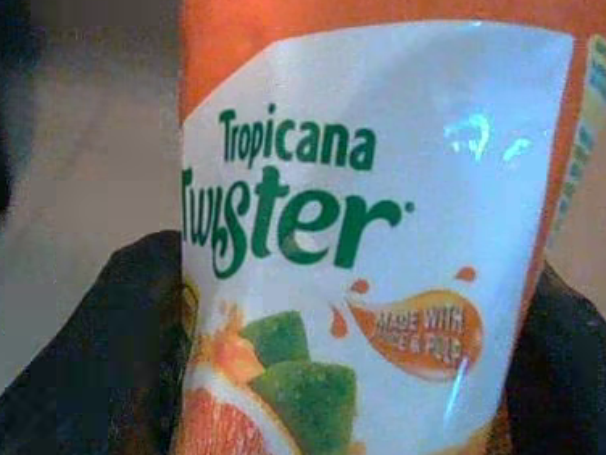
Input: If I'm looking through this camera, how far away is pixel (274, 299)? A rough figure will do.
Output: 7 cm.
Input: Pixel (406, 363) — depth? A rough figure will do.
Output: 7 cm.
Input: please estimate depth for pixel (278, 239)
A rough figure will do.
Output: 7 cm.
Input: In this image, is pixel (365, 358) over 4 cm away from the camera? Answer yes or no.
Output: Yes.
